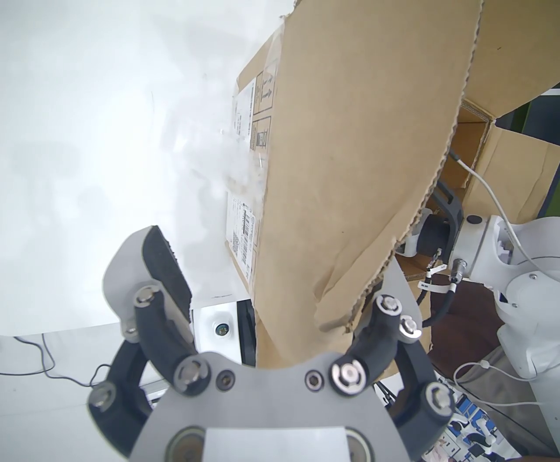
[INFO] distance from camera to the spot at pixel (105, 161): 25 cm.
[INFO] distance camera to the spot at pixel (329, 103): 9 cm.
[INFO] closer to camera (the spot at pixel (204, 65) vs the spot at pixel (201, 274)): The spot at pixel (204, 65).
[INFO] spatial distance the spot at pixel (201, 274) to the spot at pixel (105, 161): 21 cm.
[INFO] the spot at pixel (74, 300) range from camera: 29 cm.
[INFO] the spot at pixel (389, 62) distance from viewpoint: 7 cm.
